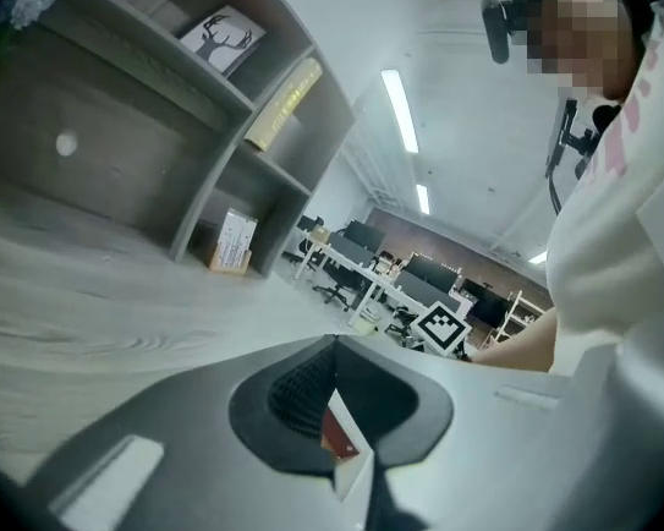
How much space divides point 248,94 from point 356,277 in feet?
8.938

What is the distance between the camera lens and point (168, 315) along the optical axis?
203mm

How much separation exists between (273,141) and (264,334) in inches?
19.63

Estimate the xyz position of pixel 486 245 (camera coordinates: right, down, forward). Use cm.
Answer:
(391.6, -43.8, 389.2)

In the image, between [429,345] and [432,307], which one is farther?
[432,307]

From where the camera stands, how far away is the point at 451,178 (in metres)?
2.680

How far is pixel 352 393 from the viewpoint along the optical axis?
0.092m

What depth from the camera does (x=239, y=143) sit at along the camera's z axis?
0.285 m

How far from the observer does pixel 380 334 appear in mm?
2786

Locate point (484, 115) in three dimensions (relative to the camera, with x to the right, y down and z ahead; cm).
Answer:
(166.3, -156.9, 126.3)

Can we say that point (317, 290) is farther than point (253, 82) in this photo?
Yes

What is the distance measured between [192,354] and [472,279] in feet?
17.521

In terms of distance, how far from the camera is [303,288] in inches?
117.12

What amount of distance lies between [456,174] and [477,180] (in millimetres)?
359

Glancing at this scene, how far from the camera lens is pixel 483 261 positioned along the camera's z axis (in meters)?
3.943

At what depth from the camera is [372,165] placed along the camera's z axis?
3.728m

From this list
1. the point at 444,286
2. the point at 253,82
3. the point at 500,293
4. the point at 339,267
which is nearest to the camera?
the point at 253,82

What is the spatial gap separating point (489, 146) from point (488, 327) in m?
4.010

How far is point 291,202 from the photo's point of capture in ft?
1.732

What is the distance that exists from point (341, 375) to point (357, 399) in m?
0.017

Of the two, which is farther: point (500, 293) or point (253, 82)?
point (500, 293)

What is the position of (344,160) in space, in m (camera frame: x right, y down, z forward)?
(0.290, -2.446, 3.921)

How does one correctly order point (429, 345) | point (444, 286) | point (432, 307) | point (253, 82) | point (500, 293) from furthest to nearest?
point (500, 293) → point (444, 286) → point (253, 82) → point (432, 307) → point (429, 345)
